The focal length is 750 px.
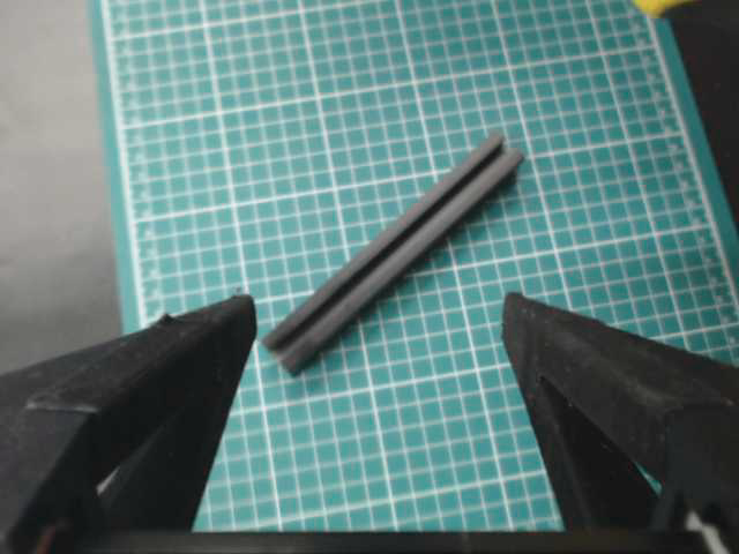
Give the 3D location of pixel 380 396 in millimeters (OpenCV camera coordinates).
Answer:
(7, 48, 331)

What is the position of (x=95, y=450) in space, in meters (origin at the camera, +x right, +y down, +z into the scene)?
(-0.028, 0.017, 0.077)

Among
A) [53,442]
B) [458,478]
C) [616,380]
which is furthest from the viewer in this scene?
[458,478]

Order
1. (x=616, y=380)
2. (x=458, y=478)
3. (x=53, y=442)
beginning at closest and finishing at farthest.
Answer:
1. (x=53, y=442)
2. (x=616, y=380)
3. (x=458, y=478)

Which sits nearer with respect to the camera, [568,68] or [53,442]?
[53,442]

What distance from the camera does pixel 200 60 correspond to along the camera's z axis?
360mm

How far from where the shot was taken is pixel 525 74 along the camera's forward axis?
1.191 feet

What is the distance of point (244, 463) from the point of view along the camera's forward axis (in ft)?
1.05

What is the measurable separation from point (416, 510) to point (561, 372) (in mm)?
211

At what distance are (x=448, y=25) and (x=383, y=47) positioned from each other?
0.03 m

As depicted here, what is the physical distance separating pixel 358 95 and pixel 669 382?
11.09 inches

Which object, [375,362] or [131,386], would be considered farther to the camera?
[375,362]

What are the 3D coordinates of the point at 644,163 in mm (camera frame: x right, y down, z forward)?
(133, -59, 356)

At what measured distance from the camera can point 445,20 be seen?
1.201 ft

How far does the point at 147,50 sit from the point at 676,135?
257 mm

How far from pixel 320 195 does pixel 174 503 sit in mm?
245

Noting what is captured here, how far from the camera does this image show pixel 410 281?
34.2 centimetres

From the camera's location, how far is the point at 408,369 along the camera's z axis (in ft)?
1.10

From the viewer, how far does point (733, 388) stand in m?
0.10

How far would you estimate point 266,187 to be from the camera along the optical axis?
0.35 metres

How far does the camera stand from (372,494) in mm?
321

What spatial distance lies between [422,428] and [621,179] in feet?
0.49
